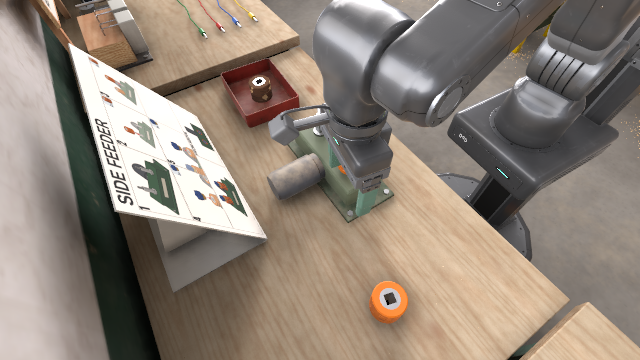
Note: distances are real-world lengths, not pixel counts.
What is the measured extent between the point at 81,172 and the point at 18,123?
163 millimetres

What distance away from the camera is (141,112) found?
59.0 cm

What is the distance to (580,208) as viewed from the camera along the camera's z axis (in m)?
1.57

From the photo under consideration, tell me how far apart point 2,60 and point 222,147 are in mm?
414

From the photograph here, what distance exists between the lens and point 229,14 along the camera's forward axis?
3.503ft

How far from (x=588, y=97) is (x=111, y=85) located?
1053mm

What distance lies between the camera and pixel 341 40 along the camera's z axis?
0.833 feet

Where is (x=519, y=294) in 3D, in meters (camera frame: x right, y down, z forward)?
(0.355, 0.203, 0.549)

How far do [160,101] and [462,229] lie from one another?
2.340 feet

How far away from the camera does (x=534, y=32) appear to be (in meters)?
2.49

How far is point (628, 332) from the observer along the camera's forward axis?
123.9 centimetres

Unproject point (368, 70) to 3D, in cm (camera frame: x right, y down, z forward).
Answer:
(3.9, -8.8, 24.9)

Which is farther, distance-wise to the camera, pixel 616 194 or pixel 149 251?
pixel 616 194

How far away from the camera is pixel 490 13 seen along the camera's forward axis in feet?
0.73

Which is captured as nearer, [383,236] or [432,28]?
[432,28]

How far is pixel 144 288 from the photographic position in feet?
1.87

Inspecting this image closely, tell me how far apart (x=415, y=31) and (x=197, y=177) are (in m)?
0.47

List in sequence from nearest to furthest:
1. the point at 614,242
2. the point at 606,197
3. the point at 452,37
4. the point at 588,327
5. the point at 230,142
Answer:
the point at 452,37
the point at 588,327
the point at 230,142
the point at 614,242
the point at 606,197

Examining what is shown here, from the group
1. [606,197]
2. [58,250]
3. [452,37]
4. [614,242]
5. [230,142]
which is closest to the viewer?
[452,37]

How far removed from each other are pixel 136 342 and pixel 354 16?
57.3 cm

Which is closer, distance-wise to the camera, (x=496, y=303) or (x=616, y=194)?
(x=496, y=303)

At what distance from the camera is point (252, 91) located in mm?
827

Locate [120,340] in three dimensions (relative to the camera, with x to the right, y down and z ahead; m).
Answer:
(-0.298, 0.239, 0.460)
